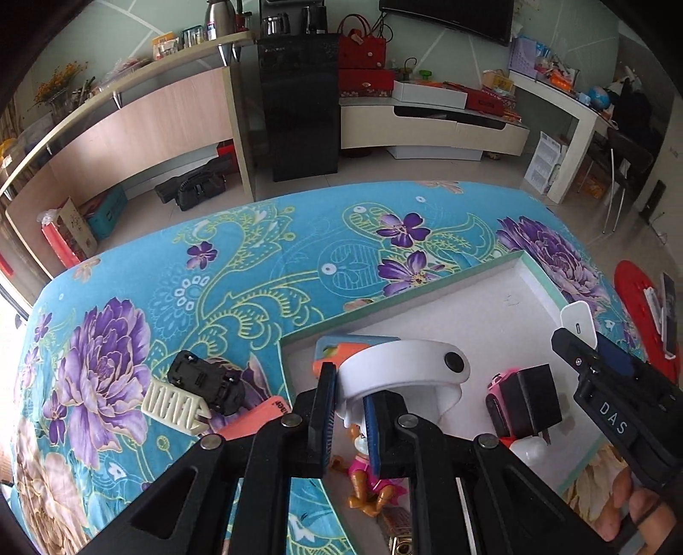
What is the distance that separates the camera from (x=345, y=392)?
0.10m

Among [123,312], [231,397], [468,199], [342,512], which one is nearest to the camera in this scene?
[342,512]

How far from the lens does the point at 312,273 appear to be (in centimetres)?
26.8

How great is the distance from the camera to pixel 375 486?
0.463 ft

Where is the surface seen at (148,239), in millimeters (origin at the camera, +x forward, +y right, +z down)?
(303, -298, -92)

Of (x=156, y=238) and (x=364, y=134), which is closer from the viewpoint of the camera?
(x=156, y=238)

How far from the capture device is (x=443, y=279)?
23.4 centimetres

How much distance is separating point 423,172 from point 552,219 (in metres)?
1.04

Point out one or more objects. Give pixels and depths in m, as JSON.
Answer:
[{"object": "black stud", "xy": [453, 362], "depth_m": 0.097}, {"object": "salmon block", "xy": [252, 421], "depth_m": 0.173}, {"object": "black clip", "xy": [205, 384], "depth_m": 0.183}]

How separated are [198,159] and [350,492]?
5.323ft

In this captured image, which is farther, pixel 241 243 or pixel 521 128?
pixel 521 128

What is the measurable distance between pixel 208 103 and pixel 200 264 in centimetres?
112.6

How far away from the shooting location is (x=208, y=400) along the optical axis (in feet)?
0.58

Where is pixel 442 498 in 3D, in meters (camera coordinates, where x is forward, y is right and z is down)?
(0.046, 0.022, 0.046)

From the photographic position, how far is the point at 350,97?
1010 millimetres

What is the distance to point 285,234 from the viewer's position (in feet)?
0.97

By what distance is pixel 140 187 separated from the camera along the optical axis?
113.2 centimetres

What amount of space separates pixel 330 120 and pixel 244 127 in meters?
0.38
